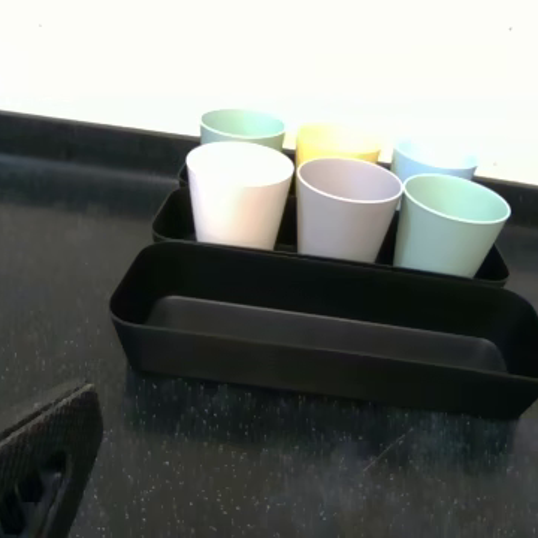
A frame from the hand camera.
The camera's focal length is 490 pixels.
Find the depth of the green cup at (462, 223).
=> about 31.6 cm
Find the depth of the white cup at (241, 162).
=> about 36.2 cm
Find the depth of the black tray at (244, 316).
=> about 33.9 cm
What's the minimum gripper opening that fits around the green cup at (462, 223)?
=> about 6.6 cm
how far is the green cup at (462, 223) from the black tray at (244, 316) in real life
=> about 16.0 cm
